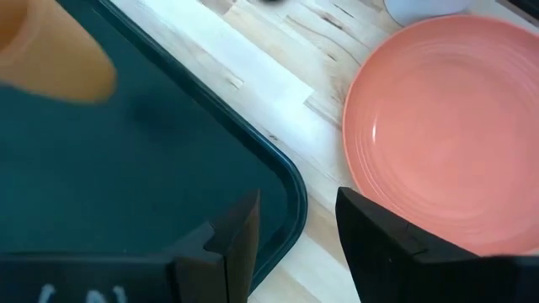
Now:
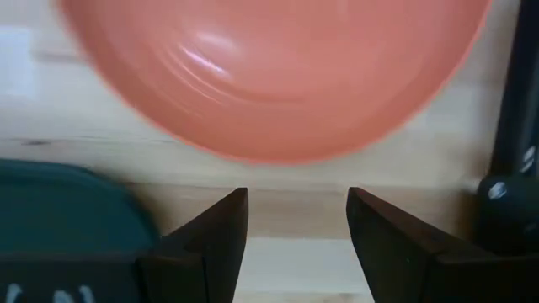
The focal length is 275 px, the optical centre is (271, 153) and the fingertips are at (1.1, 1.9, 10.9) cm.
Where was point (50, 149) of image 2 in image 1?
[278, 143]
